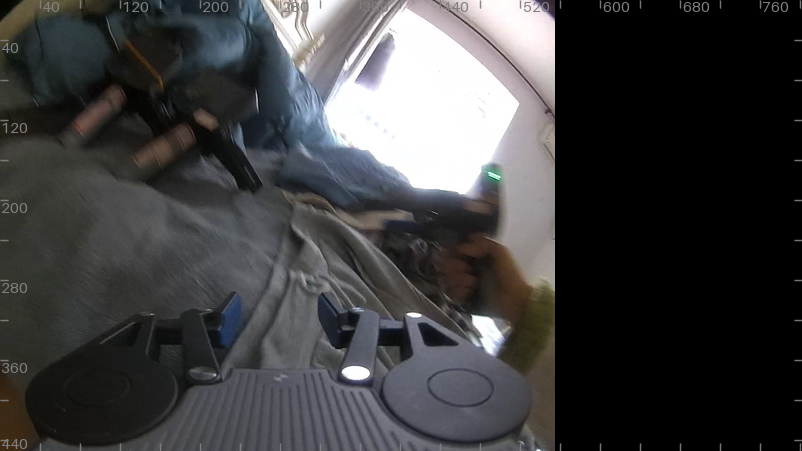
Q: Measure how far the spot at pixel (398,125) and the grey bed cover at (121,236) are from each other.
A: around 284 cm
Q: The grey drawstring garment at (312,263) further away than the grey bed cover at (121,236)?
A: yes
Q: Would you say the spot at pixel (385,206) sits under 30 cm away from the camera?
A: no
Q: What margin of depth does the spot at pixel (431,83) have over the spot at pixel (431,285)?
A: around 153 cm
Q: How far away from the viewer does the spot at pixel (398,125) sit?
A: around 237 cm
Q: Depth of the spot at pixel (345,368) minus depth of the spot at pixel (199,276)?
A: around -11 cm
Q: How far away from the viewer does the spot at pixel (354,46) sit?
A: around 163 cm
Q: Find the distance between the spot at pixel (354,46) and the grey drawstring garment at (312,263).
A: around 213 cm
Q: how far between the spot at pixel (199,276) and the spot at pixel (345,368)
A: around 14 cm
